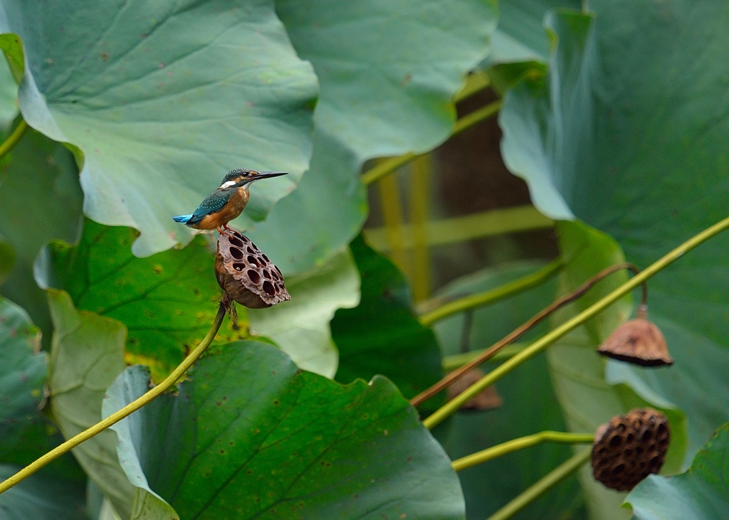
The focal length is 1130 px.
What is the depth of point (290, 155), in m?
1.550
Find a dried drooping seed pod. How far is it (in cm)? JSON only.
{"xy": [630, 448], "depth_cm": 145.0}
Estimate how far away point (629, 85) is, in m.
2.070
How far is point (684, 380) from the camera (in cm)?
201.4
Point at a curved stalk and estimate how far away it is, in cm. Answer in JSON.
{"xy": [522, 332], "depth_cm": 160.4}
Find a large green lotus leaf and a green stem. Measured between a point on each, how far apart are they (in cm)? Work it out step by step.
Large green lotus leaf: pixel (138, 289), depth ~ 149.2 cm
Green stem: pixel (520, 446), depth ~ 152.3 cm
Gap in the image plane ~ 55.4 cm
Depth gap = 152.3 - 149.2 = 3.1 cm
Distance = sqrt(gap in the image plane**2 + depth gap**2) = sqrt(55.4**2 + 3.1**2) = 55.5 cm
